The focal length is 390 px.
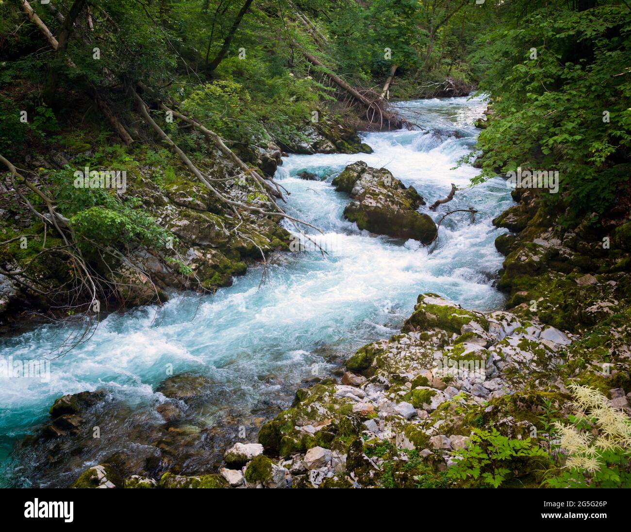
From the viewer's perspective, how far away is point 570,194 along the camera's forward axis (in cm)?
838

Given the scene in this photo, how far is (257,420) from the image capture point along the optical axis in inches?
239

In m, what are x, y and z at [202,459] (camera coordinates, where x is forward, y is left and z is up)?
(5.30, 1.52, -2.62)

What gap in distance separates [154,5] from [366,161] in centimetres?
924

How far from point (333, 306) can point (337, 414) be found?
4275 millimetres

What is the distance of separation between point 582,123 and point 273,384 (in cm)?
770

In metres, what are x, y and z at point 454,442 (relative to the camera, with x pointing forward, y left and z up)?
(4.13, -1.46, -1.86)

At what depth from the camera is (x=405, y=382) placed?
234 inches

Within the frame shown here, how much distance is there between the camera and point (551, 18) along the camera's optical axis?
8.02 metres

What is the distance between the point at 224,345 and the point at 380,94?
696 inches

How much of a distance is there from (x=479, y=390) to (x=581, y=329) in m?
2.68

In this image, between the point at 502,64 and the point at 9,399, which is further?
the point at 502,64

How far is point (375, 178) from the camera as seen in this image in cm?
1372

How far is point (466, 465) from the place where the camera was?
338 centimetres

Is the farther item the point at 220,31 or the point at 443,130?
the point at 443,130

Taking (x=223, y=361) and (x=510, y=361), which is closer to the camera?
(x=510, y=361)

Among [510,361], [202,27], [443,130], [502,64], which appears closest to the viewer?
[510,361]

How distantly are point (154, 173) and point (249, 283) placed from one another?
12.9 ft

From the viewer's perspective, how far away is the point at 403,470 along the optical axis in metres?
3.81

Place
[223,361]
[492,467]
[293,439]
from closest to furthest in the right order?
1. [492,467]
2. [293,439]
3. [223,361]

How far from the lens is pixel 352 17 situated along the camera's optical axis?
2097 centimetres

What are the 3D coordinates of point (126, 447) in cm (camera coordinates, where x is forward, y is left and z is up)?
(550, 265, -255)

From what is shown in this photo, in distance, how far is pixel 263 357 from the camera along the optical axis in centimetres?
772
